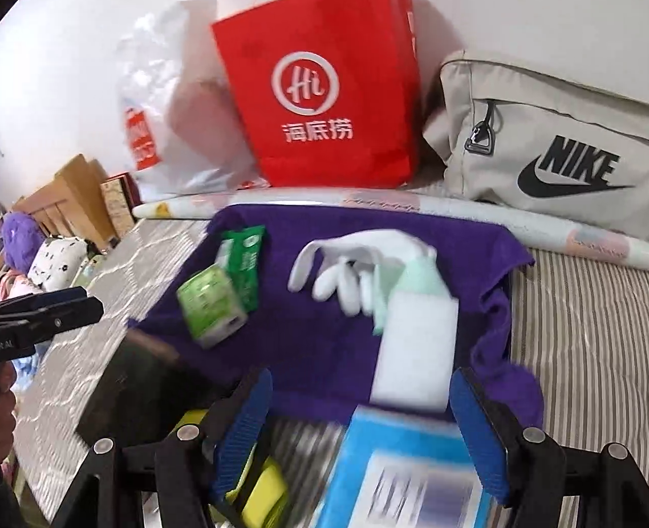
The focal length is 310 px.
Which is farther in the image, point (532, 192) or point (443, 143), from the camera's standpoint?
point (443, 143)

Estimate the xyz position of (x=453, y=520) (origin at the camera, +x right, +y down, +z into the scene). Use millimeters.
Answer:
(61, 128, 107)

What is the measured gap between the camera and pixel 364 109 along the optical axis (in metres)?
0.331

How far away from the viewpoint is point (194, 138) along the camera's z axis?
400 mm

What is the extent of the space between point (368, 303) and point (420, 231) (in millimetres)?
97

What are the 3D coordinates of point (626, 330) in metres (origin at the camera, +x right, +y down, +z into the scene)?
(0.291, 0.058, 0.191)

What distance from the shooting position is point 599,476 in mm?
42

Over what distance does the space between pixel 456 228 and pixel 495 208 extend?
0.053m

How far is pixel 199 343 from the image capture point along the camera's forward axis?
0.902ft

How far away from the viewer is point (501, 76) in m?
0.248

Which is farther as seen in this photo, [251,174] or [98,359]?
[251,174]

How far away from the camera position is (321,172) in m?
0.419

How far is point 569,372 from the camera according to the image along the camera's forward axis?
190 mm

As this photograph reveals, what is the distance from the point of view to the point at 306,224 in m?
0.356

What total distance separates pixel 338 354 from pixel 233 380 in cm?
8.8

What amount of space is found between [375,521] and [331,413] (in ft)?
0.265

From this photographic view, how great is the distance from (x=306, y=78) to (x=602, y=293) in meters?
0.405

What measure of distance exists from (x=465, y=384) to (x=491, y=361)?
117 mm

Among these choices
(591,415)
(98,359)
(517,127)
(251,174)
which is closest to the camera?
(591,415)

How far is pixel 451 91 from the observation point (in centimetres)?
29.3

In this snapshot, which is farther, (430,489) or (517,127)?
(517,127)

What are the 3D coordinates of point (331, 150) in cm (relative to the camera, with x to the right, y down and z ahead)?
(0.7, -14.8, 38.8)

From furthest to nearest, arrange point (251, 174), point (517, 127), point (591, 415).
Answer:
point (251, 174) > point (517, 127) > point (591, 415)
